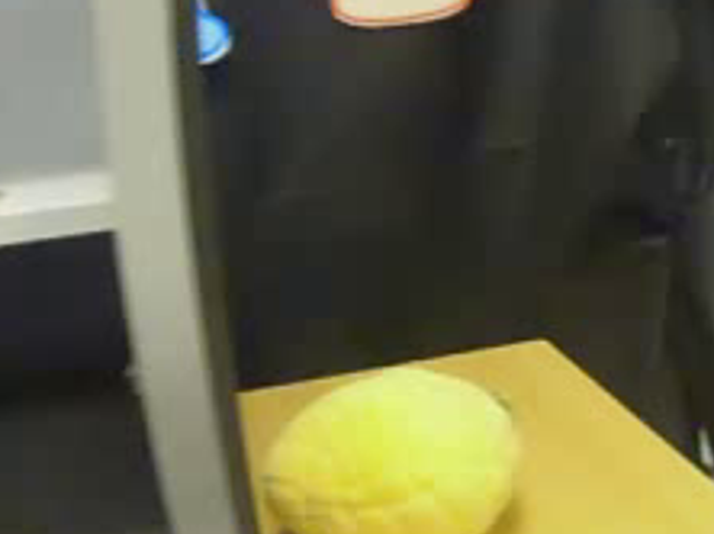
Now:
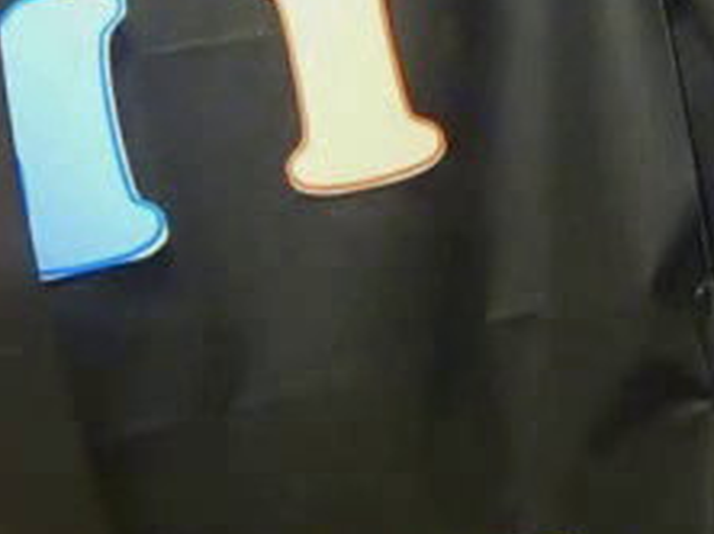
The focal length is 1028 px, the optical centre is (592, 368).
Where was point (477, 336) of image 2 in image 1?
[469, 170]
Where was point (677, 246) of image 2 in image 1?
[655, 103]
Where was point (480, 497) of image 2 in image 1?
[463, 296]
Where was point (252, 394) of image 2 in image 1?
[279, 202]
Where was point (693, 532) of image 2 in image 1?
[642, 343]
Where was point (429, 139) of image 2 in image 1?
out of view
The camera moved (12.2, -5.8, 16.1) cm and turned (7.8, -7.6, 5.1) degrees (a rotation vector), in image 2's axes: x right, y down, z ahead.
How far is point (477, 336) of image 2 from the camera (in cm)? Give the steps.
Match in image 1: (469, 170)
Lens distortion: too large to triangulate
Estimated depth ≈ 109.6 cm
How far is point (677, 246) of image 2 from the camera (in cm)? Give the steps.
Match in image 1: (655, 103)
Lens distortion: too large to triangulate
Estimated depth ≈ 103.9 cm
